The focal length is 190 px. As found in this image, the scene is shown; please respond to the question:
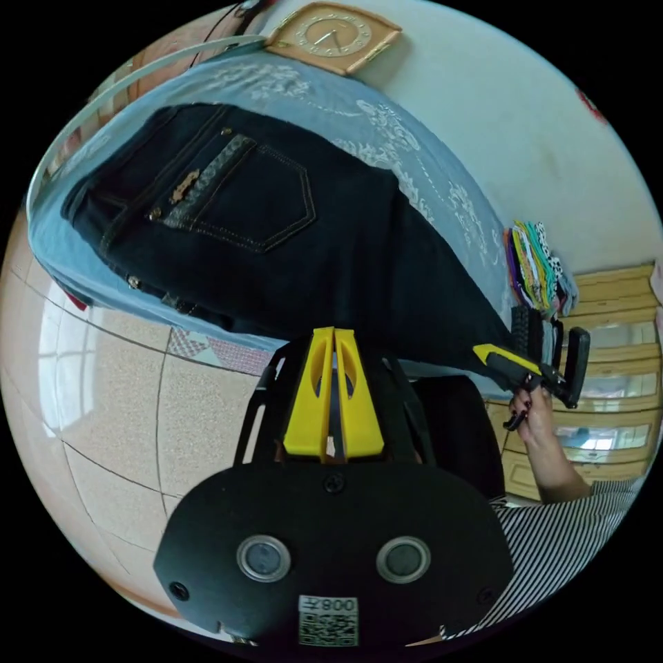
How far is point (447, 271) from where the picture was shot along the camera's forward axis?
45.7 cm

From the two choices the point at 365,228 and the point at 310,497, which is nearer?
the point at 310,497

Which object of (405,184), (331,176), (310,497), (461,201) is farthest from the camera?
(461,201)

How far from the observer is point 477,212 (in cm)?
77.0

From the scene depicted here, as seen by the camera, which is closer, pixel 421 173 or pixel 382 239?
pixel 382 239

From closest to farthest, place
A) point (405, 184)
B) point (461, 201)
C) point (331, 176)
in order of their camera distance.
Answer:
point (331, 176) < point (405, 184) < point (461, 201)

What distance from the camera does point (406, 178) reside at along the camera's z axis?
0.470 meters

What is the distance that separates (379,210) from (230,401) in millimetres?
1081

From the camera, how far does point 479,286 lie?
2.151 ft

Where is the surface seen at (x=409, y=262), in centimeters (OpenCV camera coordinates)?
(16.9, -16.8, 39.3)

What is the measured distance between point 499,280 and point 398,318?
0.972 m

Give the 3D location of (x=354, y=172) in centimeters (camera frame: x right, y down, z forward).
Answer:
(4.4, -35.1, 31.9)

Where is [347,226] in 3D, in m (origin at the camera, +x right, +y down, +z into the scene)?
(0.024, -0.195, 0.305)

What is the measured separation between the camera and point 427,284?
0.415m

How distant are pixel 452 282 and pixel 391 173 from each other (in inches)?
12.76

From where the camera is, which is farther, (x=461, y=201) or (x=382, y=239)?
(x=461, y=201)

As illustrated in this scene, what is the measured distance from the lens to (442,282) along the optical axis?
44.3 centimetres

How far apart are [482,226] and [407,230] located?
84.3cm

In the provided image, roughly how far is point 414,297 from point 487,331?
1.273 feet

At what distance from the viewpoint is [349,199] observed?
1.012ft

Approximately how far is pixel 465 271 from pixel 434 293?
0.231m

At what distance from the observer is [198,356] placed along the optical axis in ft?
2.896

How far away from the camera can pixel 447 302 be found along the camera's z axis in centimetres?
45.0
